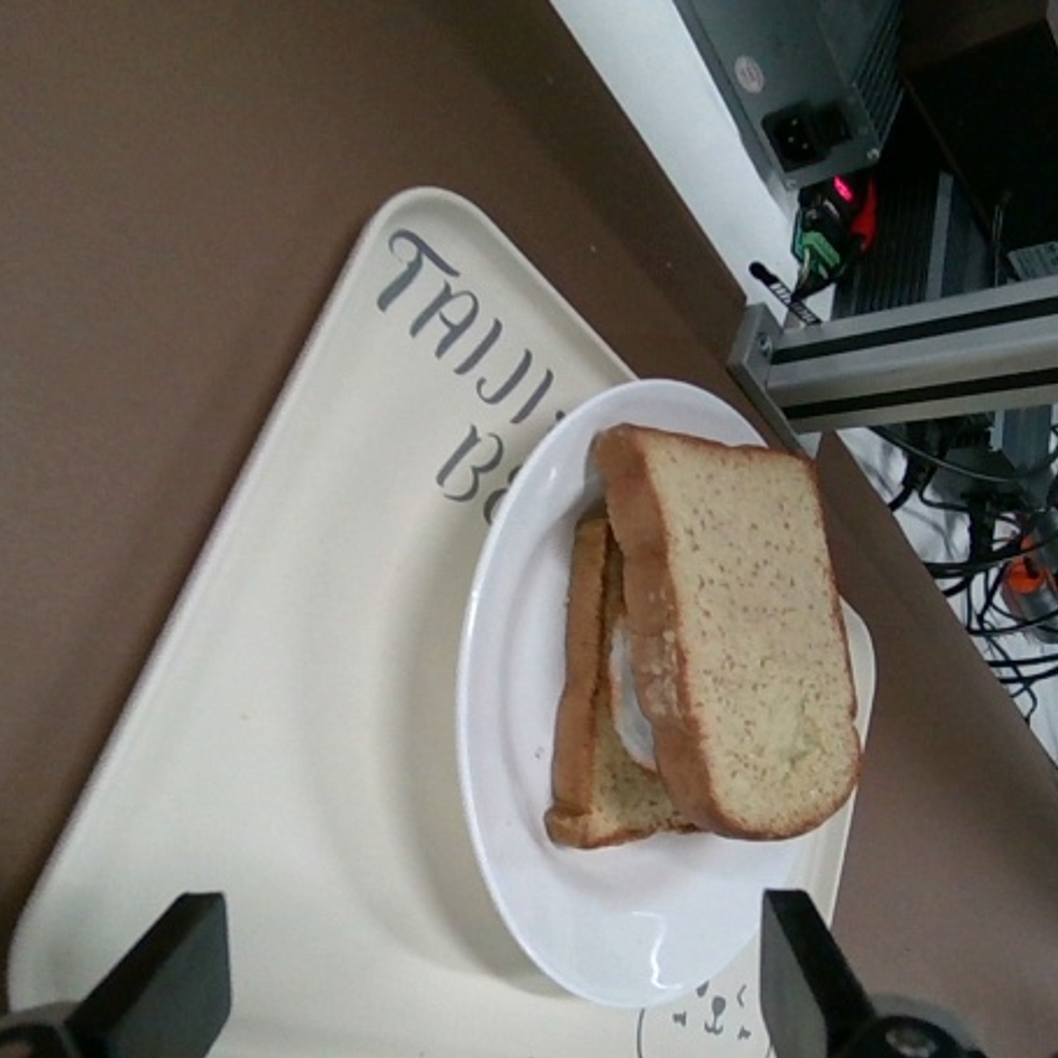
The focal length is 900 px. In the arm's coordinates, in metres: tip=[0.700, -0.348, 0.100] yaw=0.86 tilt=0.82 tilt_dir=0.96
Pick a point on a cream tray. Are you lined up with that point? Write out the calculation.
Cream tray: pixel (266, 770)
Where the gripper would land if lowered straight down: (226, 807)
Offset right in the image: about 0.013 m
Offset up in the image: about 0.007 m
Image right, in the arm's axes = (cos(yaw), sin(yaw)) = (cos(0.86), sin(0.86)) = (0.652, 0.758)
Image up, in the arm's axes = (-sin(yaw), cos(yaw)) = (-0.758, 0.652)
Move = offset right * image right + offset up * image up = 0.013 * (0.652, 0.758) + 0.007 * (-0.758, 0.652) = (0.003, 0.014) m
Goal = tip + move = (0.700, -0.348) + (0.003, 0.014) = (0.703, -0.334) m
Length of the move = sqrt(0.003^2 + 0.014^2) = 0.014 m
Lined up (within 0.02 m)? 0.014 < 0.02, so yes
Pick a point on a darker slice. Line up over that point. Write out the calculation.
Darker slice: pixel (587, 698)
Where the gripper would land if lowered straight down: (226, 807)
Offset right in the image: about 0.131 m
Offset up in the image: about 0.012 m
Image right, in the arm's axes = (cos(yaw), sin(yaw)) = (cos(0.86), sin(0.86)) = (0.652, 0.758)
Image up, in the arm's axes = (-sin(yaw), cos(yaw)) = (-0.758, 0.652)
Move = offset right * image right + offset up * image up = 0.131 * (0.652, 0.758) + 0.012 * (-0.758, 0.652) = (0.076, 0.107) m
Goal = tip + move = (0.700, -0.348) + (0.076, 0.107) = (0.776, -0.241) m
Length of the move = sqrt(0.076^2 + 0.107^2) = 0.131 m
Already lined up (within 0.02 m)? 0.131 >= 0.02, so no
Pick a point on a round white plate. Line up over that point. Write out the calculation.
Round white plate: pixel (573, 896)
Where the gripper would land if lowered straight down: (226, 807)
Offset right in the image: about 0.136 m
Offset up in the image: about -0.064 m
Image right, in the arm's axes = (cos(yaw), sin(yaw)) = (cos(0.86), sin(0.86)) = (0.652, 0.758)
Image up, in the arm's axes = (-sin(yaw), cos(yaw)) = (-0.758, 0.652)
Move = offset right * image right + offset up * image up = 0.136 * (0.652, 0.758) + (-0.064) * (-0.758, 0.652) = (0.137, 0.061) m
Goal = tip + move = (0.700, -0.348) + (0.137, 0.061) = (0.837, -0.287) m
Length of the move = sqrt(0.137^2 + 0.061^2) = 0.150 m
Already lined up (within 0.02 m)? 0.150 >= 0.02, so no
